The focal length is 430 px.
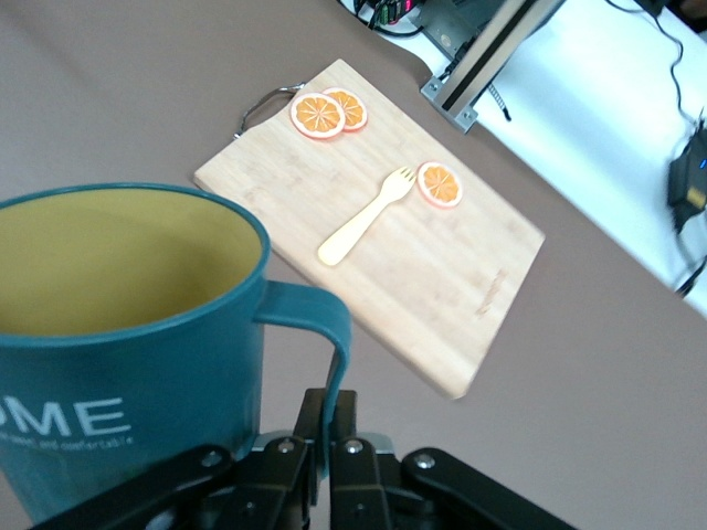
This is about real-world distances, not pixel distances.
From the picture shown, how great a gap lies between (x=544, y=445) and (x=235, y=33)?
561mm

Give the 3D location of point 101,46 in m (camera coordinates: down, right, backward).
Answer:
(-0.219, -0.252, -0.418)

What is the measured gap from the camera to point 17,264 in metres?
0.13

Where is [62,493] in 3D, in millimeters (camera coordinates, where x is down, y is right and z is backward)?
(55, -72, -104)

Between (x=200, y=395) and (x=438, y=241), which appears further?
(x=438, y=241)

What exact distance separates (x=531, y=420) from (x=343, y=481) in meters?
0.41

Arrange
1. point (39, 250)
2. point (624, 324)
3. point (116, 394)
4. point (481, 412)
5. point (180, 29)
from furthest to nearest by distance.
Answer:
point (624, 324), point (180, 29), point (481, 412), point (39, 250), point (116, 394)

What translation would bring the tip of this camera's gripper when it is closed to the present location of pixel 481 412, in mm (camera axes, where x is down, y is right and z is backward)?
(82, 135, -266)

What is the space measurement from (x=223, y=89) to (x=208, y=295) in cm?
37.3

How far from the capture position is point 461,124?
548mm

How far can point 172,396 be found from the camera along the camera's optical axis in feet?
0.32

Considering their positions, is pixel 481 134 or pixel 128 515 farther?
pixel 481 134

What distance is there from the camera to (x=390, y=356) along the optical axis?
416mm

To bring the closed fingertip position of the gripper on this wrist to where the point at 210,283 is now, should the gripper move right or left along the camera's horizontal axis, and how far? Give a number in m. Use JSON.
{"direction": "left", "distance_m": 0.039}

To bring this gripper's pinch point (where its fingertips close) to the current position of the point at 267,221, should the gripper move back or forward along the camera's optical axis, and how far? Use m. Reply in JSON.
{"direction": "forward", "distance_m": 0.235}

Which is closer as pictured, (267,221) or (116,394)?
(116,394)

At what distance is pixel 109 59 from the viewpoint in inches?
16.40

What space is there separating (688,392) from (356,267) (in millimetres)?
472

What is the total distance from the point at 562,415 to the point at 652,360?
17.5 centimetres

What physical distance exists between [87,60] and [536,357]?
553mm

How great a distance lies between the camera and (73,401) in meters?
0.09

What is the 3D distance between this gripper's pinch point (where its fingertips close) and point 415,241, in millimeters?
310

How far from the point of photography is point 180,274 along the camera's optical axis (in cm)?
14.8

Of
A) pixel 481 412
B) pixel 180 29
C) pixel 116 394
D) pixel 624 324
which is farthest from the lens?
pixel 624 324

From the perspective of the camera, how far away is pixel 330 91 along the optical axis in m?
0.47

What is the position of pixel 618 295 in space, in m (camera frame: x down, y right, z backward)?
(0.034, 0.342, -0.556)

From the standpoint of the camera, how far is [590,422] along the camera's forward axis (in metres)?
0.47
